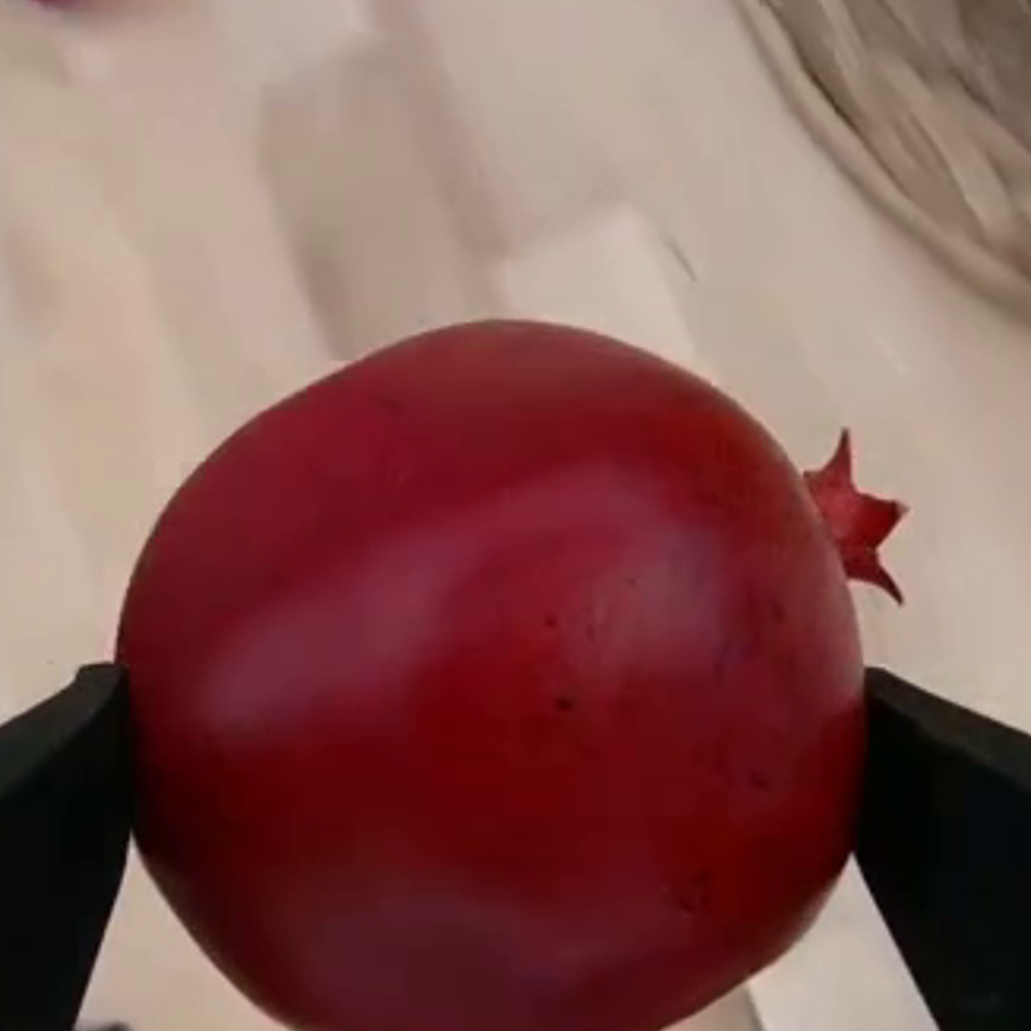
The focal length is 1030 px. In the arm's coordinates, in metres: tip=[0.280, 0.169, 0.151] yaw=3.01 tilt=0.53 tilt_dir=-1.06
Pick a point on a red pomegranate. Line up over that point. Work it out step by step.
Red pomegranate: pixel (485, 700)
Where the gripper would land: (500, 708)
Error right in the picture ≈ 0.006 m
Error up in the picture ≈ 0.004 m
Picture right, in the arm's axes = (cos(yaw), sin(yaw)) = (cos(3.01), sin(3.01)) = (-0.991, 0.131)
Picture up, in the arm's axes = (-sin(yaw), cos(yaw)) = (-0.131, -0.991)
Move = error right × picture right + error up × picture up = 0.006 × (-0.991, 0.131) + 0.004 × (-0.131, -0.991) = (-0.006, -0.003) m
New position = tip + move = (0.280, 0.169) + (-0.006, -0.003) = (0.274, 0.166) m
Length of the move = √((-0.006)² + (-0.003)²) = 0.007 m
Already lined up (within 0.02 m)? 0.007 < 0.02, so yes
